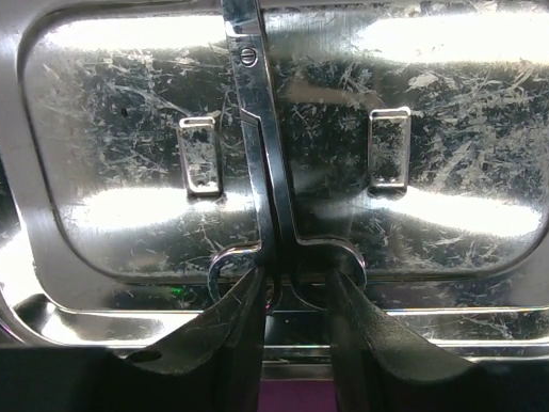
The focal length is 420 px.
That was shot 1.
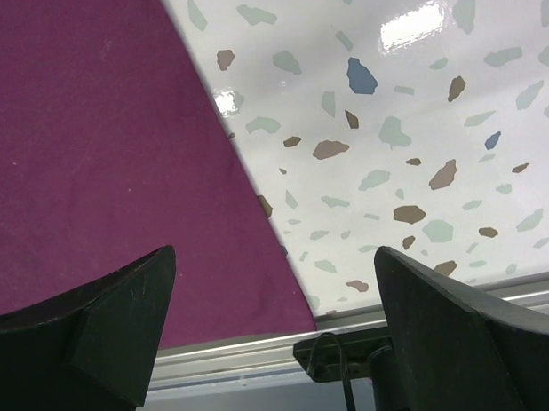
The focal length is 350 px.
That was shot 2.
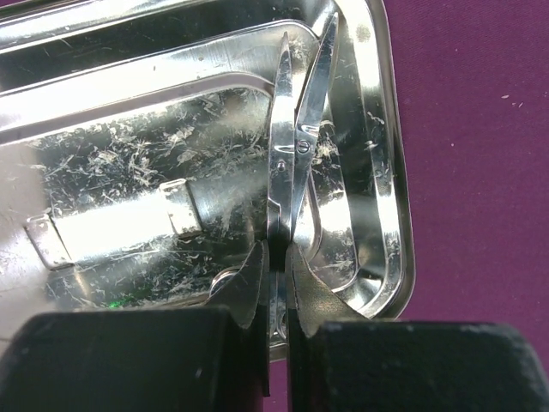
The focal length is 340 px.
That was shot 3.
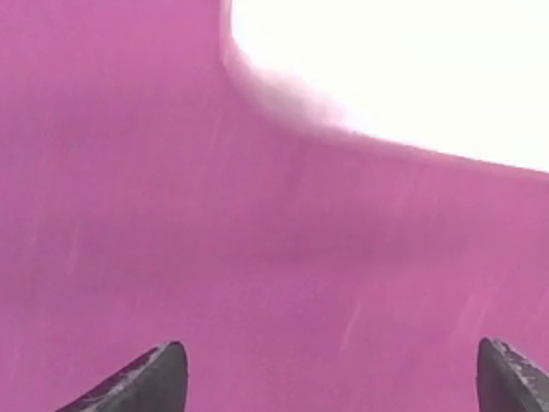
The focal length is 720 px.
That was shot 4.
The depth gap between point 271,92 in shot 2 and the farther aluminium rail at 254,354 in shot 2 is 6.8 in.
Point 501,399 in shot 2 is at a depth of 2.6 in.
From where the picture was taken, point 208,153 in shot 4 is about 9.0 in away.
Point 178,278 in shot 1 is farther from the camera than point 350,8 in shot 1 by 1.5 in.
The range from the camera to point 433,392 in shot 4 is 9.2 in.
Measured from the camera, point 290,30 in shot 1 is 4.8 in away.
